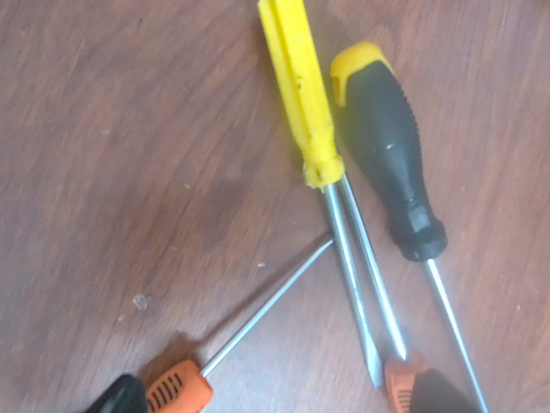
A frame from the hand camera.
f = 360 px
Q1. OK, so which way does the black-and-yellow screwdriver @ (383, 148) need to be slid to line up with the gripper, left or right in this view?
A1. left

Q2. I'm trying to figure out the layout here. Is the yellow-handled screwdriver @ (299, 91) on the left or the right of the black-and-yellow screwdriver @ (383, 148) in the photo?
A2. left

